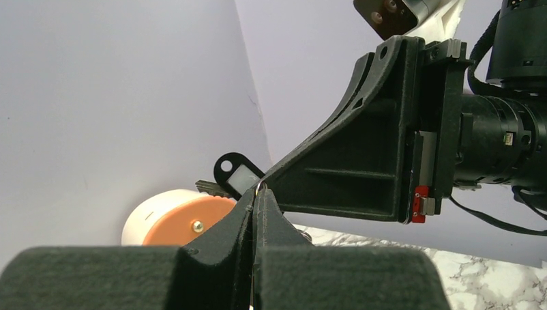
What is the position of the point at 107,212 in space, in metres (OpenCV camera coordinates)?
(-0.347, 0.119, 0.609)

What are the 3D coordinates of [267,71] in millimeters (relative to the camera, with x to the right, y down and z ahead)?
(-19, -249, 886)

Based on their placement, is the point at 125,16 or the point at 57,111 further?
the point at 125,16

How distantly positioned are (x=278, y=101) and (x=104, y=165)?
500 millimetres

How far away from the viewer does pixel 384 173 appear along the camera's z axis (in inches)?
6.52

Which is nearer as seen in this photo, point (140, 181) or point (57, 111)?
point (57, 111)

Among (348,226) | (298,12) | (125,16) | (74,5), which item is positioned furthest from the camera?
(348,226)

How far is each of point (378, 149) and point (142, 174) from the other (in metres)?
0.612

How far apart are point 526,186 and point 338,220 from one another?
0.696 m

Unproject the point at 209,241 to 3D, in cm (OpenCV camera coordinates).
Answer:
(-1.7, 2.4, 8.1)

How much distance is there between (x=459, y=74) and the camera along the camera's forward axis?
14.9cm

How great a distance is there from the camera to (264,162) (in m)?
0.955

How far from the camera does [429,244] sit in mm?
712

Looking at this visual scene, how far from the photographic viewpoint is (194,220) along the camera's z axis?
53.1 cm

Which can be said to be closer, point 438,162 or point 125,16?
point 438,162

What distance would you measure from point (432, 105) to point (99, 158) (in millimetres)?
626

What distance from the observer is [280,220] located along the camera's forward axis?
99mm

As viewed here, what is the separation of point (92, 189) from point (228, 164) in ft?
1.782

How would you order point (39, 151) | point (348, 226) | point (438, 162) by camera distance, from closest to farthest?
point (438, 162) < point (39, 151) < point (348, 226)

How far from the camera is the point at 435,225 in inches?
27.31

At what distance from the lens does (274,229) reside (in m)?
0.091

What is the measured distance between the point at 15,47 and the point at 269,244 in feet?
2.126

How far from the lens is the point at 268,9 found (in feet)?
2.666
